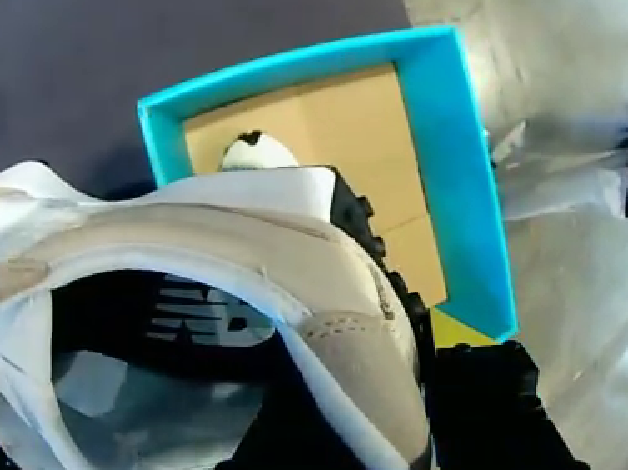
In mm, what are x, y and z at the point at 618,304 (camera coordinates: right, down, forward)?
(2461, 715, 2086)

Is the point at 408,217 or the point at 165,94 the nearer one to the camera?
the point at 165,94

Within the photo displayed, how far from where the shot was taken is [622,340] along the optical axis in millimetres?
2281

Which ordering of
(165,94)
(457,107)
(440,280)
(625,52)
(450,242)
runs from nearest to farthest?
1. (165,94)
2. (457,107)
3. (450,242)
4. (440,280)
5. (625,52)

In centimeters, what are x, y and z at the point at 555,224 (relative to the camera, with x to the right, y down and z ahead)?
(132.8, -2.3, 162.1)

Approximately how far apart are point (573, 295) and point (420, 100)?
219.0 cm

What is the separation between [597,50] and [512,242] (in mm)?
1484

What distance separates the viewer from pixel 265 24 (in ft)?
1.185

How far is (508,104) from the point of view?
4.496ft

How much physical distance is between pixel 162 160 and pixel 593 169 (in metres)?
0.999

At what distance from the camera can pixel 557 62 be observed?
1.403 meters

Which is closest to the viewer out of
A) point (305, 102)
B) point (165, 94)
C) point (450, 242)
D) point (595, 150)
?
point (165, 94)

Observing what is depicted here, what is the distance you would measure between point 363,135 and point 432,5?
119.1 centimetres

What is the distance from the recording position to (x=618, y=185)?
64.6 cm

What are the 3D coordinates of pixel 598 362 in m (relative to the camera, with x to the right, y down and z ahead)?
(2.345, 1.263, 2.180)

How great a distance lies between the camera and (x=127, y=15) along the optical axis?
1.035 feet

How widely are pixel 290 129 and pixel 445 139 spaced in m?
0.179

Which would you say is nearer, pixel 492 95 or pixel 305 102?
pixel 305 102

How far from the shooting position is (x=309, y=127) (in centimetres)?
39.8

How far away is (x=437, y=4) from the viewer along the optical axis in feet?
3.854

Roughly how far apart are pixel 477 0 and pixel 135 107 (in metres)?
1.570

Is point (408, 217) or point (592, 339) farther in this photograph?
point (592, 339)

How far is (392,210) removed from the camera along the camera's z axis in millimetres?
449
